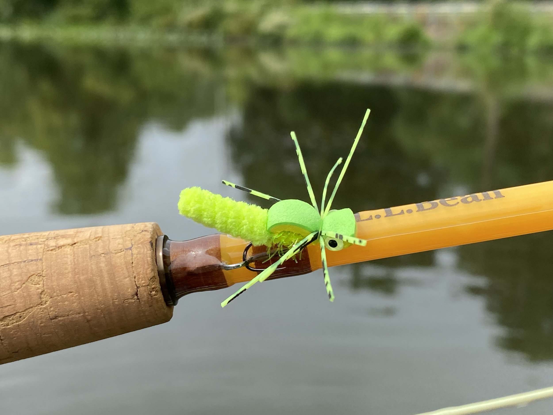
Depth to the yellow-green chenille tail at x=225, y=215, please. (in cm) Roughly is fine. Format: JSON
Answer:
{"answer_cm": 13}
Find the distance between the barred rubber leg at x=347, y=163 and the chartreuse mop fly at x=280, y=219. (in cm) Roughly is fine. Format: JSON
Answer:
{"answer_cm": 2}
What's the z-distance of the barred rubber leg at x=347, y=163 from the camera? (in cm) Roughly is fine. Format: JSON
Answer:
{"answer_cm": 14}
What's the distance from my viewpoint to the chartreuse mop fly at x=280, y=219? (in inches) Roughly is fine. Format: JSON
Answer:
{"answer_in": 5}
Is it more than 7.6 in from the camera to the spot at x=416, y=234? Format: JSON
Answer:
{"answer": false}
